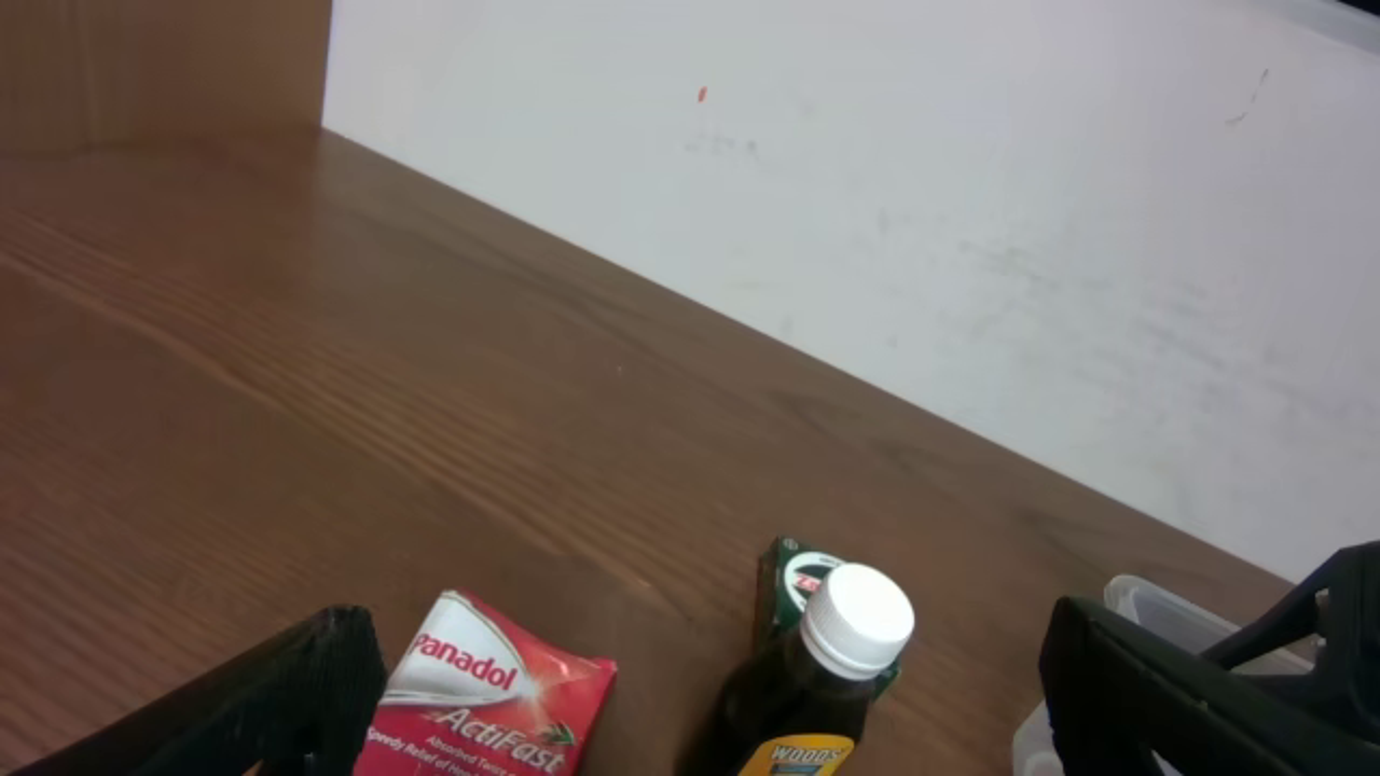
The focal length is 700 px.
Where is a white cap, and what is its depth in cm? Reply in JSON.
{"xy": [859, 617], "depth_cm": 20.4}
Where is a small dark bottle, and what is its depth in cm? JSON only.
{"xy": [783, 729], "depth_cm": 21.7}
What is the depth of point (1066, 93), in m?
0.489
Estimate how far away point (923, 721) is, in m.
0.323
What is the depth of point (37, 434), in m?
0.287
